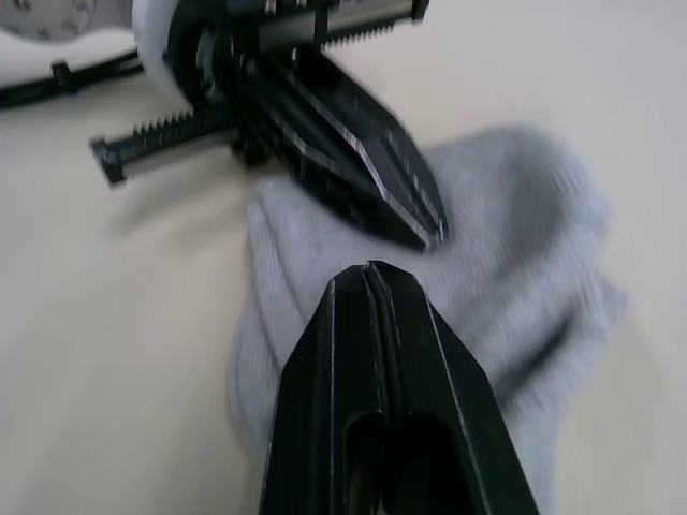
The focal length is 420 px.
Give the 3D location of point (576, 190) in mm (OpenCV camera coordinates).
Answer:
(58, -16, 105)

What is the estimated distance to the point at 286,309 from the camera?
109 mm

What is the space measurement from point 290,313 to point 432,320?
4.7cm

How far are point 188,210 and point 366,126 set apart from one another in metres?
0.076

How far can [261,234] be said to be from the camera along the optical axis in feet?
0.420

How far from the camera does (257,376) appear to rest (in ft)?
0.335

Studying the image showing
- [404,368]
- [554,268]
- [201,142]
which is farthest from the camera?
[201,142]

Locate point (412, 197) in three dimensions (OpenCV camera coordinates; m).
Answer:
(0.018, -0.015, 0.112)

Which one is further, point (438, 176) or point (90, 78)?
point (90, 78)

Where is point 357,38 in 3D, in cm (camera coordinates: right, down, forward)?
(0.4, -7.0, 13.6)

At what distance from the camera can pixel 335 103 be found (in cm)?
12.4

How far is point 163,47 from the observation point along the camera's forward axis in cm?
13.6

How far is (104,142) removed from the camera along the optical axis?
126 mm

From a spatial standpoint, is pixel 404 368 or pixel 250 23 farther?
pixel 250 23

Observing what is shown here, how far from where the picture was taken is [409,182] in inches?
4.47

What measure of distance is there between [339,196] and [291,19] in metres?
0.053

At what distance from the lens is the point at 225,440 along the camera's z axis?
0.323 feet

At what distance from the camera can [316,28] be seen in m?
0.125

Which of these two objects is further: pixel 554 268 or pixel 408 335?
pixel 554 268

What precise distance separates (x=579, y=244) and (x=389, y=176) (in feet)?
0.162

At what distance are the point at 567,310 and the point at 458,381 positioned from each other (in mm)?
43

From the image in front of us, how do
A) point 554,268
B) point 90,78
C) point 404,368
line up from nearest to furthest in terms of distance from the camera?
point 404,368, point 554,268, point 90,78

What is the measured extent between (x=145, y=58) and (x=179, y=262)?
0.069m
